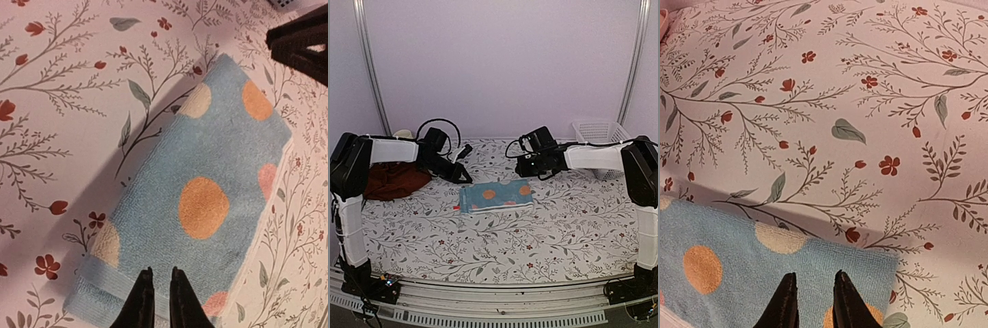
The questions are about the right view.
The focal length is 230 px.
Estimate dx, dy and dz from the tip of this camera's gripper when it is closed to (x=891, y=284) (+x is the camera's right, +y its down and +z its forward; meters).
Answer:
(0.050, 0.029, 0.045)

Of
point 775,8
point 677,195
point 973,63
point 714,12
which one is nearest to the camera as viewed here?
point 973,63

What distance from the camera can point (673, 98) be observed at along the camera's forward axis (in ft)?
0.88

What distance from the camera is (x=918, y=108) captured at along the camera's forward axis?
0.19m

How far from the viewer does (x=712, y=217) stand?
17.6cm

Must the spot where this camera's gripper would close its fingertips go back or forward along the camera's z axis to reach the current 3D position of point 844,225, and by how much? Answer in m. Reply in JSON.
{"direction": "forward", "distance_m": 0.079}

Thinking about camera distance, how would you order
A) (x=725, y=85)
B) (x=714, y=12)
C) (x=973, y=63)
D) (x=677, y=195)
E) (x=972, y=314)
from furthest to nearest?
(x=714, y=12), (x=725, y=85), (x=677, y=195), (x=973, y=63), (x=972, y=314)

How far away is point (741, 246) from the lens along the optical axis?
6.60 inches

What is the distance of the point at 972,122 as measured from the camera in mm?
171

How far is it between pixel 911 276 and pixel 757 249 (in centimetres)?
11.6

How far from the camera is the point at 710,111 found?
0.784 ft

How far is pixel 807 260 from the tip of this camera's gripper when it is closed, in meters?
0.06

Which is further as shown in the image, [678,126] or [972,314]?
[678,126]

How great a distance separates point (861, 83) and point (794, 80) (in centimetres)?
6.8

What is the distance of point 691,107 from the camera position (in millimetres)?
250

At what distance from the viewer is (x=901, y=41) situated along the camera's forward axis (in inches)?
8.24

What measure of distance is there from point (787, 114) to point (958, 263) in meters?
0.19

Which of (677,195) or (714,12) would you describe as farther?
(714,12)

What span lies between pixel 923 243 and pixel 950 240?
0.070 feet

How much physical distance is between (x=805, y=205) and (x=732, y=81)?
17.0 cm

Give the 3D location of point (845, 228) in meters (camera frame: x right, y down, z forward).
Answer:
(0.017, 0.049, 0.172)

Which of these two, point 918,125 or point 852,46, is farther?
point 852,46

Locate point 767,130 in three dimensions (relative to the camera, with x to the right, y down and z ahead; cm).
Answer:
(-5.3, -3.1, 21.2)

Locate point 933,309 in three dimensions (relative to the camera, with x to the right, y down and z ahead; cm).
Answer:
(8.3, 10.8, 13.8)

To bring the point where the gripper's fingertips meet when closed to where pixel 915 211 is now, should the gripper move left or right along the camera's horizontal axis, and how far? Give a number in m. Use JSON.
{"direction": "right", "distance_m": 0.072}

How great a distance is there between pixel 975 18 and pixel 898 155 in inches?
8.13

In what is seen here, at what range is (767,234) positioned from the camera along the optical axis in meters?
0.16
